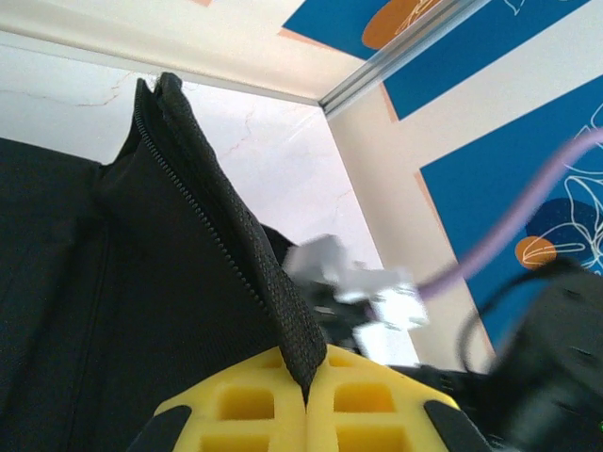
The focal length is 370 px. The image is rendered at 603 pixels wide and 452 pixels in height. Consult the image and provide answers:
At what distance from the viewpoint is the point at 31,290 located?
1.001ft

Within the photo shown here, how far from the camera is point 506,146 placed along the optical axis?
65.7 centimetres

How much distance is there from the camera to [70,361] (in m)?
0.296

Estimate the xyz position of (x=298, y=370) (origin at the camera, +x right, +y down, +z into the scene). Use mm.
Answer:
(-1, 29, 73)

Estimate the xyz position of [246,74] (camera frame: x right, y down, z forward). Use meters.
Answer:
(-0.103, -0.275, 0.680)

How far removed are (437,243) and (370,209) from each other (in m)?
0.169

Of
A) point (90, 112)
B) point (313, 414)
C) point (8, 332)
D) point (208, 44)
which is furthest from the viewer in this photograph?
point (208, 44)

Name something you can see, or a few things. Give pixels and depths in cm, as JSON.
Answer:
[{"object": "backpack", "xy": [236, 245], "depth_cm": 8.3}]

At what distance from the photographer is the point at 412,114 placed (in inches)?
30.07

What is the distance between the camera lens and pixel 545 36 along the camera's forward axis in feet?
1.978

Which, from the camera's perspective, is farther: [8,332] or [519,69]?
[519,69]

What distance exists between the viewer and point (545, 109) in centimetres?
61.4

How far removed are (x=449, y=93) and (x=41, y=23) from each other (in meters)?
0.657

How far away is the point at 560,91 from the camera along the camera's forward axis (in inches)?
23.56

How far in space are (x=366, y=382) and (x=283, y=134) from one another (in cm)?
66.7

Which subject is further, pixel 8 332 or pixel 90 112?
pixel 90 112

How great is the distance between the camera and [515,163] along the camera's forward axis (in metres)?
0.649

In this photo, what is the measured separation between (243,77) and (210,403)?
0.697 meters
